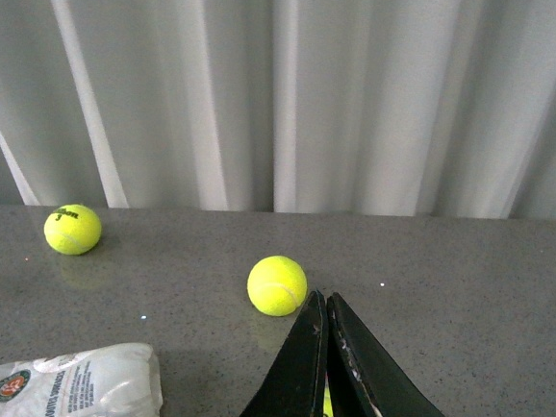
Checking: how far is point (178, 281) from point (192, 349) in metres? Answer in a sentence.
Going straight from point (178, 281) to point (192, 349) covers 0.116 metres.
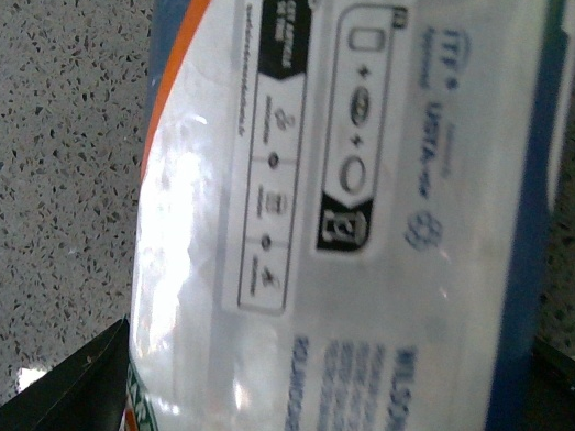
Checking: how far is point (70, 198) from point (61, 178) in metres? Answer in a sentence.
Going straight from point (70, 198) to point (61, 178) covers 0.007 metres.
